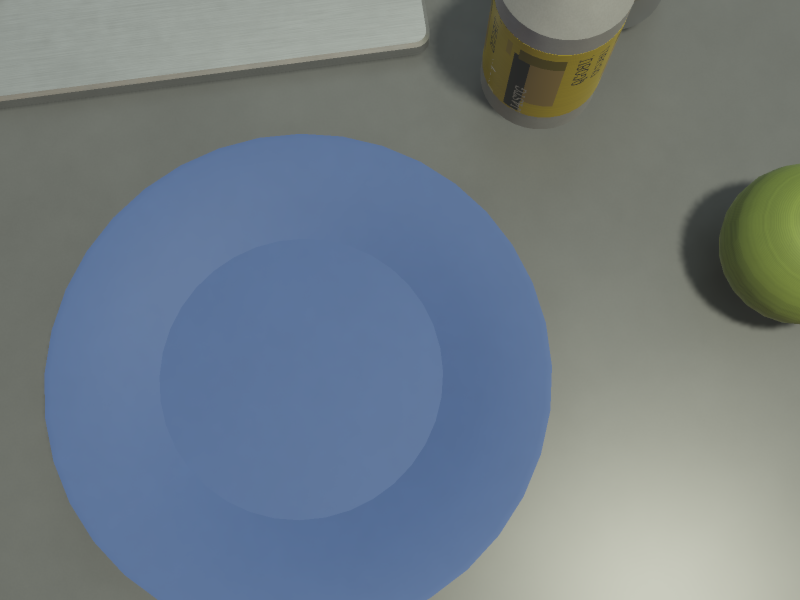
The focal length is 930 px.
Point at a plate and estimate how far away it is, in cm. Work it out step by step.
Position in the image: (298, 377)
Opposite edges: (46, 367), (551, 367)
Span in the image = 551 - 46 = 505 px
Actual span ≈ 24.7 cm
Distance from the camera = focal length · actual span / span in the image = 930 · 24.7 / 505 = 45.5 cm
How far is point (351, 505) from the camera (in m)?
0.450
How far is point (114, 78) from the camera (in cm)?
49.5
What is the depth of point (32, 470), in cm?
45.9
